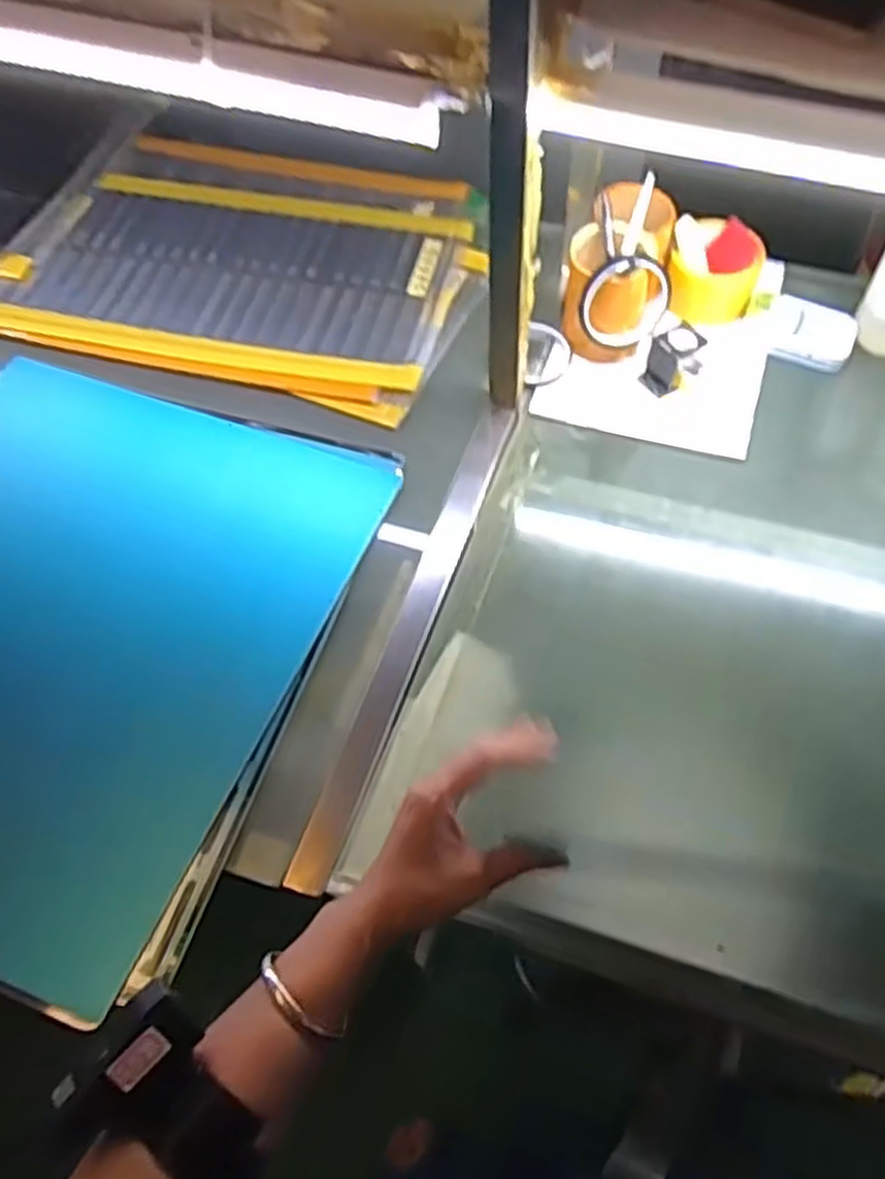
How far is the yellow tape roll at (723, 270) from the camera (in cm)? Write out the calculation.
Endpoints: (716, 217), (716, 326)
Physical span ~ 11.6 cm
Span in the image = 326 - 217 = 109 px
Focal length ~ 790 px
Distance = focal length * physical span / span in the image = 790 * 11.6 / 109 = 84.1 cm
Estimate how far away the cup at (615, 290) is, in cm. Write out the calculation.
Endpoints: (597, 224), (597, 364)
Physical span ~ 13.8 cm
Span in the image = 364 - 224 = 140 px
Distance = focal length * physical span / span in the image = 790 * 13.8 / 140 = 77.9 cm
